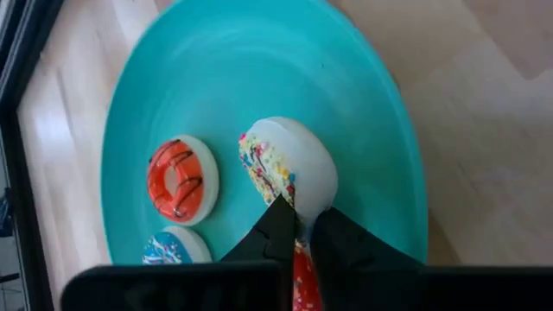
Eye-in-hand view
Is the orange mini at x=180, y=180 on the right-hand or left-hand side of the sprinkled mini donut in this picture? left
In terms of the image's left and right, which way does the blue mini at x=169, y=249 go to reach the sprinkled mini donut? right
The orange mini at x=180, y=180 is fixed in place. Closer to the camera or farther from it: which way does the sprinkled mini donut have to go to reach it? farther
Moving the sprinkled mini donut so it sits at the blue mini at x=169, y=249: farther from the camera, or closer to the camera? farther
Does the orange mini at x=180, y=180 stay within the width that fits between gripper fingers opened to 9 cm? (yes/no) yes
Is the sprinkled mini donut down or up from the blue mini at x=169, y=249, going by the image? up
Down or up: in the picture, where is the blue mini at x=169, y=249 compared with the orange mini at x=180, y=180? down
